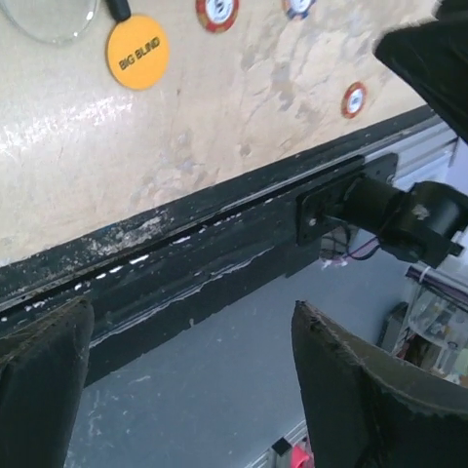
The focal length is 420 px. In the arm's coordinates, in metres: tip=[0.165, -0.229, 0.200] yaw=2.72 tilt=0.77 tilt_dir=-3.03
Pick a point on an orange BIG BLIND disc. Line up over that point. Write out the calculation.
Orange BIG BLIND disc: at (137, 43)
Where the gripper would land: (19, 172)
Gap right in the image ≈ 0.090 m
Gap up in the image ≈ 0.075 m
Image right, in the arm's axes = (cos(yaw), sin(yaw)) = (cos(2.72), sin(2.72)) = (-0.912, 0.409)
Image up, in the arm's axes = (-sin(yaw), cos(yaw)) = (-0.409, -0.912)
Move = gap right · image right + gap up · image up = 0.090 · (-0.912, 0.409) + 0.075 · (-0.409, -0.912) = (-0.113, -0.032) m
Goal = tip + move = (0.165, -0.229) + (-0.113, -0.032) = (0.052, -0.261) m
Length of the move = √((-0.113)² + (-0.032)²) = 0.117 m
Lined up to begin with (within 0.02 m)? 0.117 ≥ 0.02, so no
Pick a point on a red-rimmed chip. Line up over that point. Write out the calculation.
Red-rimmed chip: at (353, 101)
Where the gripper would land: (19, 172)
Gap right in the image ≈ 0.367 m
Gap up in the image ≈ 0.008 m
Image right, in the arm's axes = (cos(yaw), sin(yaw)) = (cos(2.72), sin(2.72)) = (-0.912, 0.409)
Image up, in the arm's axes = (-sin(yaw), cos(yaw)) = (-0.409, -0.912)
Move = gap right · image right + gap up · image up = 0.367 · (-0.912, 0.409) + 0.008 · (-0.409, -0.912) = (-0.338, 0.143) m
Goal = tip + move = (0.165, -0.229) + (-0.338, 0.143) = (-0.173, -0.086) m
Length of the move = √((-0.338)² + 0.143²) = 0.367 m
Lined up to begin with (within 0.02 m)? 0.367 ≥ 0.02, so no
